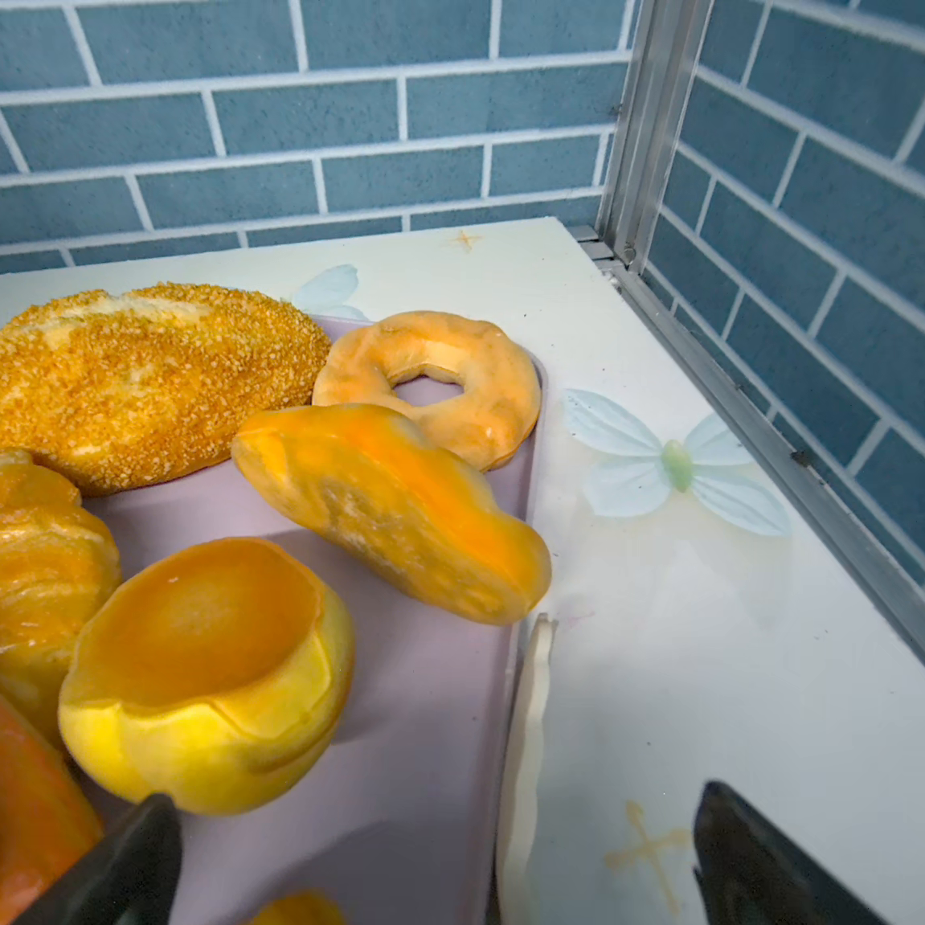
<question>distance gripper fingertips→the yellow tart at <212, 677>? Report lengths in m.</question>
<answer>0.056</answer>
